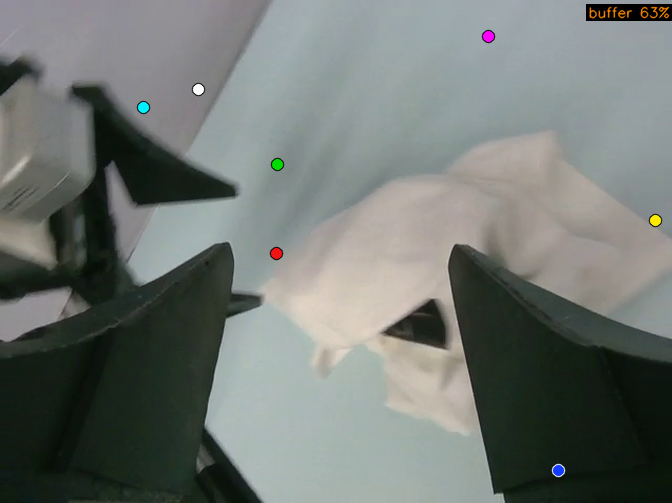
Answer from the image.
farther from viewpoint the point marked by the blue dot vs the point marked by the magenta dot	The point marked by the magenta dot.
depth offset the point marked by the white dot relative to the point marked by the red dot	128 millimetres.
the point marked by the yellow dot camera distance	308 millimetres.
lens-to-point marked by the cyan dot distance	562 millimetres.
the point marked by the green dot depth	505 millimetres.
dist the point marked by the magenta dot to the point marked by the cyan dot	449 millimetres.
